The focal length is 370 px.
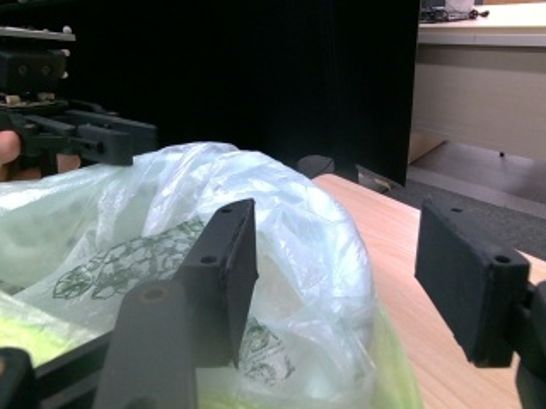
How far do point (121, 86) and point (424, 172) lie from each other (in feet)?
4.89

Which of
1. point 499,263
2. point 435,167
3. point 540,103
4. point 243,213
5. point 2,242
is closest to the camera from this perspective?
point 499,263

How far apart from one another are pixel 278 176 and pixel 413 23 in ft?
4.15

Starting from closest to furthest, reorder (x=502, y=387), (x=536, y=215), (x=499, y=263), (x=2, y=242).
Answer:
(x=499, y=263)
(x=2, y=242)
(x=502, y=387)
(x=536, y=215)

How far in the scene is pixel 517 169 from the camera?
1783 mm

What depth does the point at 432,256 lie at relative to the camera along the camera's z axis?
0.09 meters

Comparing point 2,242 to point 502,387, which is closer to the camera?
point 2,242

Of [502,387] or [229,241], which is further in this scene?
[502,387]

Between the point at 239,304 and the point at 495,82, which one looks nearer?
the point at 239,304

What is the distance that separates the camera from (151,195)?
0.25 metres

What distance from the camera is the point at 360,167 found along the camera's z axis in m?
1.78

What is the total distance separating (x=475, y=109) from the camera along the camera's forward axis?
1509mm

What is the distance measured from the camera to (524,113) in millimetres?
1352

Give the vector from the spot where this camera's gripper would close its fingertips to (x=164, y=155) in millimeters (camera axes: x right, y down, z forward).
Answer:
(-93, -40, 153)

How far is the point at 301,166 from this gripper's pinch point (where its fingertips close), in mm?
1847

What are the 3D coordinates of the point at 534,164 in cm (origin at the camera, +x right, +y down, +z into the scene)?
(135.0, -20.7, 179.1)

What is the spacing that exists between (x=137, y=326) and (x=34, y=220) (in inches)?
8.61

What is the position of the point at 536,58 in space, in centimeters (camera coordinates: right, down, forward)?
(93.9, -52.1, 123.5)

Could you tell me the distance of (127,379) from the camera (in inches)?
1.95

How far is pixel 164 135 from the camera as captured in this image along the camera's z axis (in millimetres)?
1375

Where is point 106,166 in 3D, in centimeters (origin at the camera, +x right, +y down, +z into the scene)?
(-11.4, -2.7, 26.7)

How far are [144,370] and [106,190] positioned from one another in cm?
22.5

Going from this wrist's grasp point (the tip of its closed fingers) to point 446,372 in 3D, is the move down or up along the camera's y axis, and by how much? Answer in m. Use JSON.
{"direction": "down", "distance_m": 0.160}

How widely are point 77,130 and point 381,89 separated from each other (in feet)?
4.47

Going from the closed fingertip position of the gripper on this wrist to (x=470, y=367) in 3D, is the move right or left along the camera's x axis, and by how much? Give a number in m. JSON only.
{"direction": "right", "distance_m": 0.176}

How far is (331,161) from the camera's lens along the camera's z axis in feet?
6.34

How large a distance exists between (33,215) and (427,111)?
1764 millimetres
